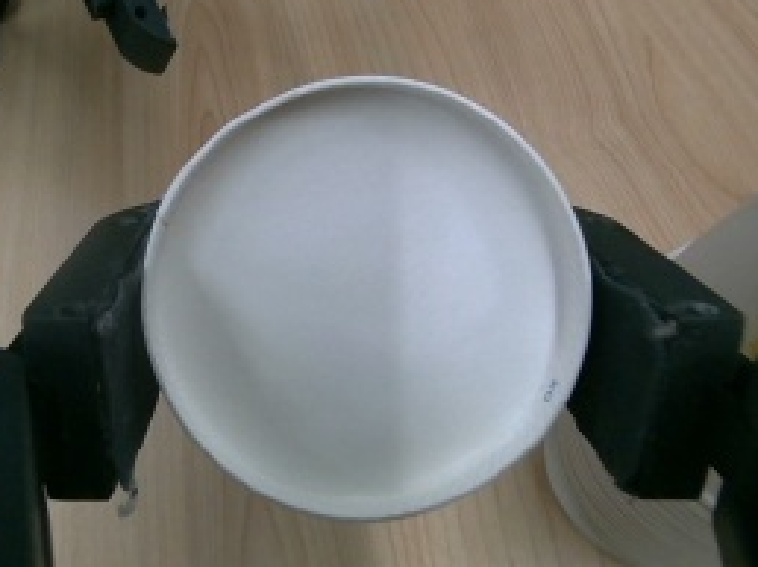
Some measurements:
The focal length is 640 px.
breadth of the paper cup located at (365, 265) (cm)	6
depth reading for the paper cup located at (365, 265) (cm)	8
